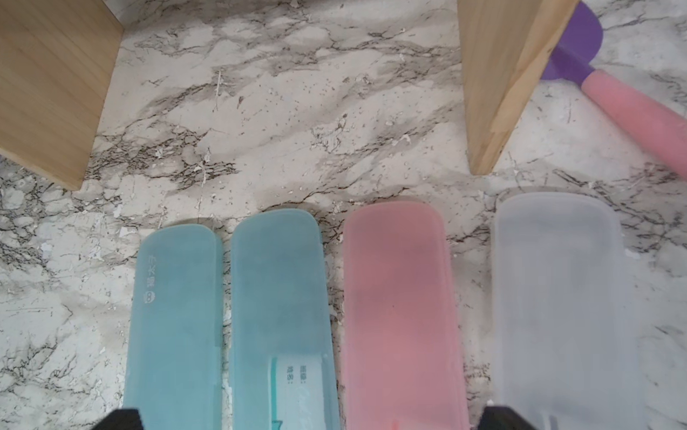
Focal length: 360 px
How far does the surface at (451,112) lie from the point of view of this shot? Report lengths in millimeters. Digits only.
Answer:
322
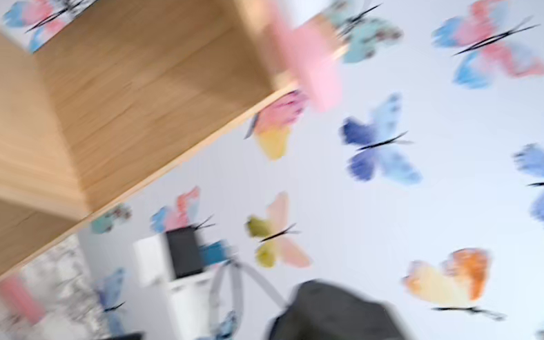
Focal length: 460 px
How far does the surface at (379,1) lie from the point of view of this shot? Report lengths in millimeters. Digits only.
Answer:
876
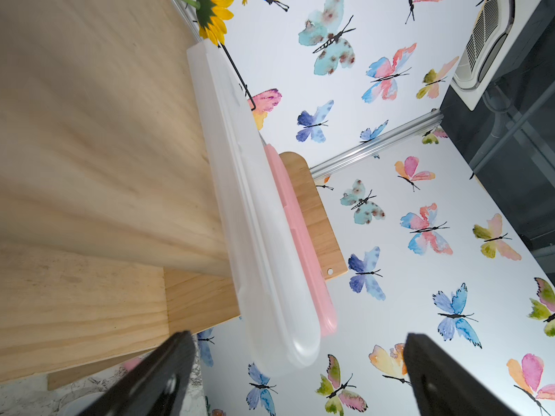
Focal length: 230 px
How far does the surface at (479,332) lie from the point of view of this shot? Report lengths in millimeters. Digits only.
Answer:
537
